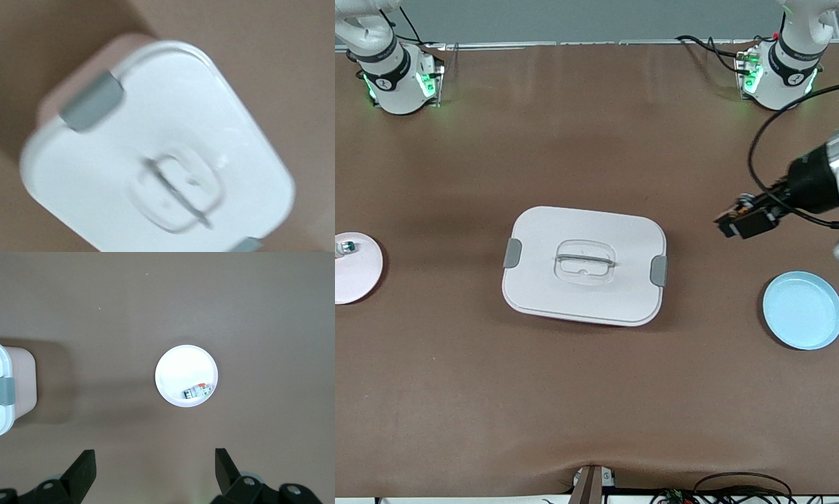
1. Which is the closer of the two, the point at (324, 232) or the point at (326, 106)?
The point at (326, 106)
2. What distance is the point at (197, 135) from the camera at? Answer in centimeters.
48.7 cm
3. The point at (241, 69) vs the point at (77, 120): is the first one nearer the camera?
No
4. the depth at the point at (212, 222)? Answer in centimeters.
55.3 cm
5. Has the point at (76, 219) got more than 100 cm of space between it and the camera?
No
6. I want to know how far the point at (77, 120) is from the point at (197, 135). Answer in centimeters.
13.7 cm
